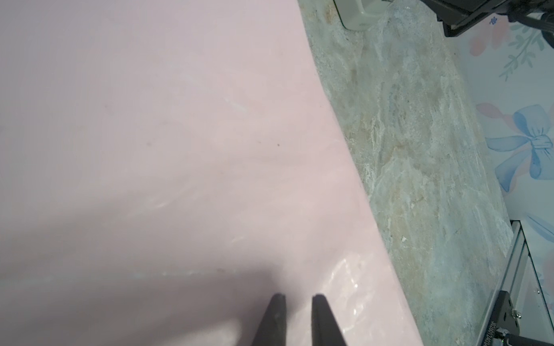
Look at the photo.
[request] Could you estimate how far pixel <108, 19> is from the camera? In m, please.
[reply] 0.092
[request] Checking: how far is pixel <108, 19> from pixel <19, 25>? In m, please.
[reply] 0.022
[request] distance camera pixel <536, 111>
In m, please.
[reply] 0.473
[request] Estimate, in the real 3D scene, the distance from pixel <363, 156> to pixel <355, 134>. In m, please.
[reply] 0.022
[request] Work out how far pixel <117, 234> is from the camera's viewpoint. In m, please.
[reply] 0.081
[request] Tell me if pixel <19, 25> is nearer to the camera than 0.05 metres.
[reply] nope
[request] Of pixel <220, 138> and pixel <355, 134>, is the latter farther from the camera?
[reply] yep
